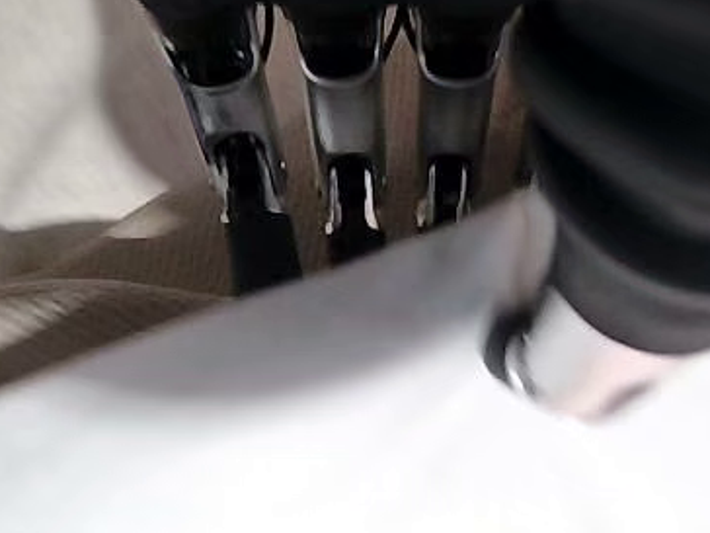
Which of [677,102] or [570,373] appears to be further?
[570,373]

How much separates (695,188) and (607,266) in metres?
0.017

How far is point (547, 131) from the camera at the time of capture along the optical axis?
7.6cm

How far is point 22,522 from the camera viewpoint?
0.144 meters

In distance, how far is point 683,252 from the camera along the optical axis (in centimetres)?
7.1

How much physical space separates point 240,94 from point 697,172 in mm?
90

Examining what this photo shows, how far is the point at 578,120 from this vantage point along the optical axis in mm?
67

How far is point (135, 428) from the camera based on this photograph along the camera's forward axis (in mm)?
138

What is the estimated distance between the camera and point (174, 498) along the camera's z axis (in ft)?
0.477

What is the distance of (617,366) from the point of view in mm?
94

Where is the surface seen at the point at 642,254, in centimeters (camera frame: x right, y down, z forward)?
(3.4, -0.1, 7.2)

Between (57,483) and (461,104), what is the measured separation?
127 mm

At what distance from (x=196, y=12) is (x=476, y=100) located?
2.34 inches

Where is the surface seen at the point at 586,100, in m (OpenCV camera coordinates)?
(0.024, -0.017, 0.066)

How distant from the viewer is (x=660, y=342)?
8.7 cm

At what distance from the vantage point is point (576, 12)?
0.211 ft

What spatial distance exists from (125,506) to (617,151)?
0.135 meters

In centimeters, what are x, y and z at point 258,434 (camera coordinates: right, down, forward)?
(-2.3, 3.9, 13.9)

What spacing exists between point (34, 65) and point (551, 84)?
0.168 metres
